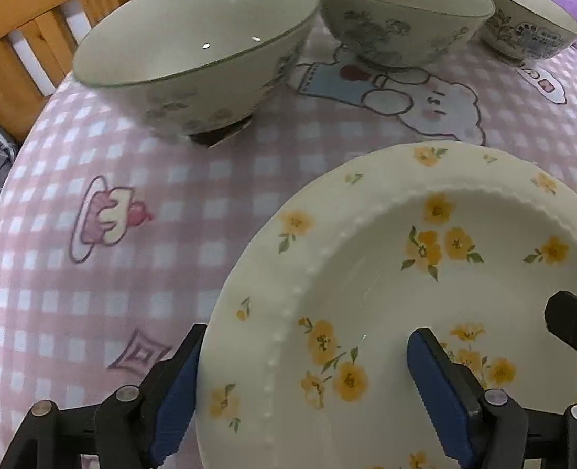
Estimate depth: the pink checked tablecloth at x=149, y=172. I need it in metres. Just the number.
0.167
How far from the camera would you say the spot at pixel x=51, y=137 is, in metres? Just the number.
0.190
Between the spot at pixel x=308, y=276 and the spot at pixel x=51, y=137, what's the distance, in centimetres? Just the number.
22.7
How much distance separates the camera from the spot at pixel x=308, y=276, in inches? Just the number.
4.0
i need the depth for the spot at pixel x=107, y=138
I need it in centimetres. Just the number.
18.2
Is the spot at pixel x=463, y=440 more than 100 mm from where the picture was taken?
No
